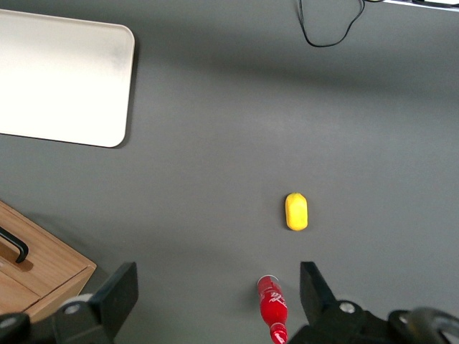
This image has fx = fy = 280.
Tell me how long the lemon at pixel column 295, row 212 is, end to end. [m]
approximately 0.084 metres
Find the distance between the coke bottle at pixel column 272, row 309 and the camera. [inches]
approximately 20.1 inches
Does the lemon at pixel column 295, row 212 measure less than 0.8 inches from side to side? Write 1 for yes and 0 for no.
0
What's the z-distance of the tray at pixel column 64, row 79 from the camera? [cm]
approximately 61.1 centimetres
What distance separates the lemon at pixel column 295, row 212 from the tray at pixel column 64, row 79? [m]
approximately 0.588 metres
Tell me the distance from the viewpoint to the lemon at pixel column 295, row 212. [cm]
approximately 58.8 centimetres
